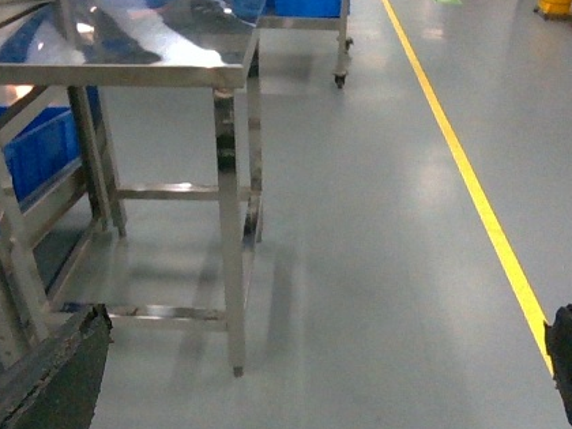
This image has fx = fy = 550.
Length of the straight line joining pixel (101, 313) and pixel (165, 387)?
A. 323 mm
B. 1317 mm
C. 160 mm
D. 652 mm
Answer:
B
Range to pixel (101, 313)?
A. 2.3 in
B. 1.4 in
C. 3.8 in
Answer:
C
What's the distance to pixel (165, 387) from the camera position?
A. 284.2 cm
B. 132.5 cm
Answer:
B
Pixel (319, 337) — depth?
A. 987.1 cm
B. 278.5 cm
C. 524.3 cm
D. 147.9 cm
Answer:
D
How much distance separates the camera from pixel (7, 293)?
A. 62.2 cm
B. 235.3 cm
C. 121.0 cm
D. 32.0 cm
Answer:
C
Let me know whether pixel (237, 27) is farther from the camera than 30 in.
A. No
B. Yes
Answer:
B
